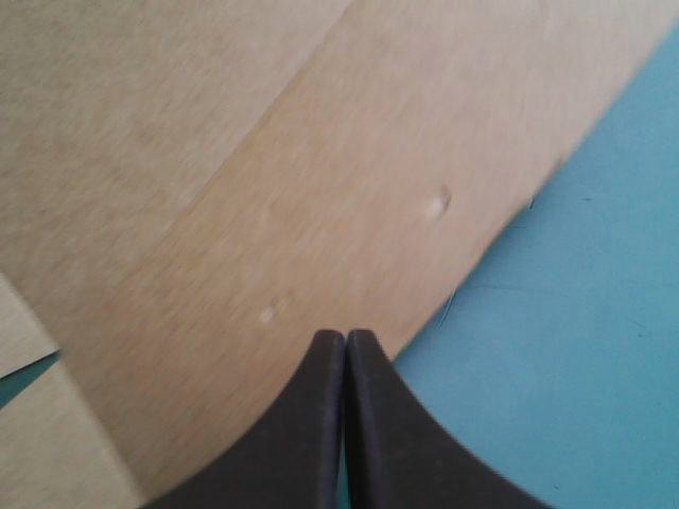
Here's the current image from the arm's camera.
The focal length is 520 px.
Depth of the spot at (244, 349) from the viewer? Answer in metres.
Estimated at 0.214m.
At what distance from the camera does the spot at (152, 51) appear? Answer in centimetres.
Estimated at 26.8cm.
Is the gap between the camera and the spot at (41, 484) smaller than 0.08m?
nope
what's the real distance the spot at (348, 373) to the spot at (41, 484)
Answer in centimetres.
Best guess: 16.5cm.
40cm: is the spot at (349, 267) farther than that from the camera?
nope
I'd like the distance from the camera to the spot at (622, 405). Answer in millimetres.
It's about 206mm away.
